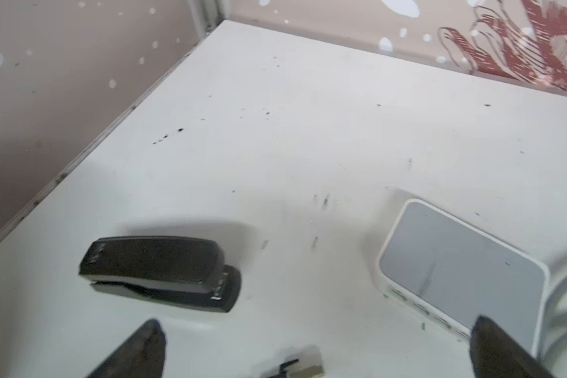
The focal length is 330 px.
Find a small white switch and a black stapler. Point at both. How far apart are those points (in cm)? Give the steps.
Small white switch: at (458, 273), depth: about 22.7 cm
Black stapler: at (159, 273), depth: about 21.0 cm
Gap in the image plane: about 19.7 cm
Depth gap = 22.7 - 21.0 = 1.7 cm
Total distance = sqrt(gap in the image plane^2 + depth gap^2) = sqrt(19.7^2 + 1.7^2) = 19.8 cm
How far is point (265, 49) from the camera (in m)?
0.431
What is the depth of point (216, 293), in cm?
23.4
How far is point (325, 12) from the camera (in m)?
0.460
